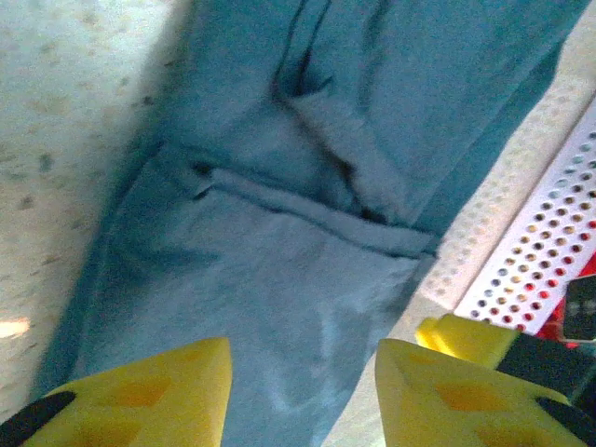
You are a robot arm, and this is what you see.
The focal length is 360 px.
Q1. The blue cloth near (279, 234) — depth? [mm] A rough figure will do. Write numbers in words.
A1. one hundred forty-eight millimetres

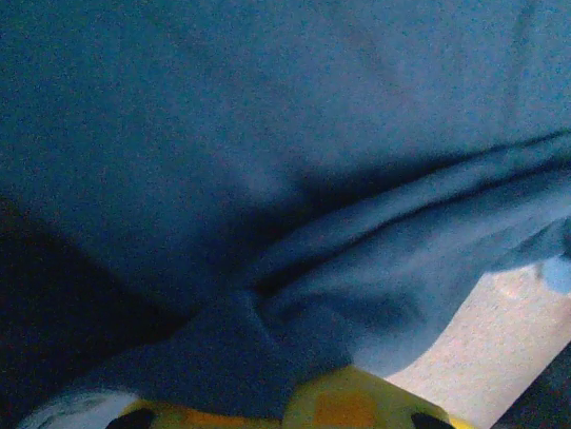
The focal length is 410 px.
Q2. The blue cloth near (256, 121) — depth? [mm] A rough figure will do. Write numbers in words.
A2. one hundred nineteen millimetres

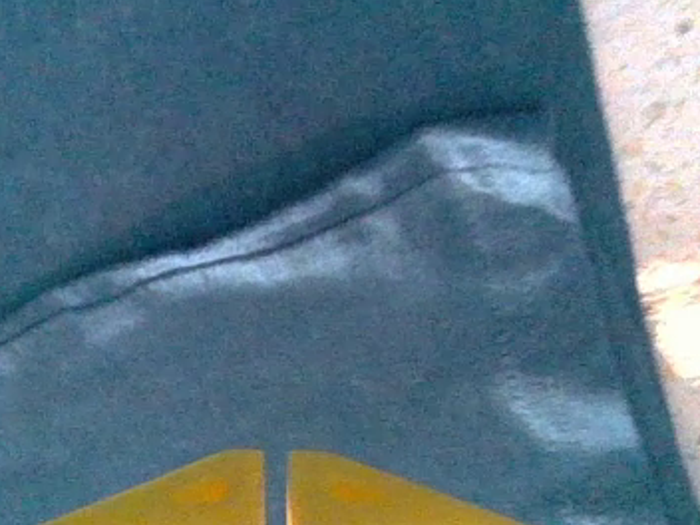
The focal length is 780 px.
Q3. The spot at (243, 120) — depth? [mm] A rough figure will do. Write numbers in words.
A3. one hundred forty-eight millimetres

